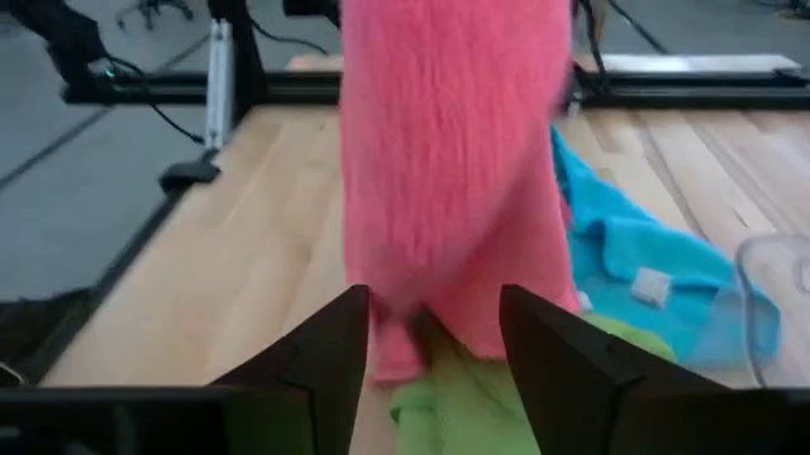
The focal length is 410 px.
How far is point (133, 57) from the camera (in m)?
3.094
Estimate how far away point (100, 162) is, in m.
2.027
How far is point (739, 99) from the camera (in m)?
0.487
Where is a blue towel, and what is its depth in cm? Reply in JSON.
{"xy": [620, 242], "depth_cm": 29.7}
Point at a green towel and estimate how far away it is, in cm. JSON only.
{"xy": [457, 410], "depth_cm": 20.4}
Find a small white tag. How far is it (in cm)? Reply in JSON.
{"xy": [651, 285], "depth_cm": 28.2}
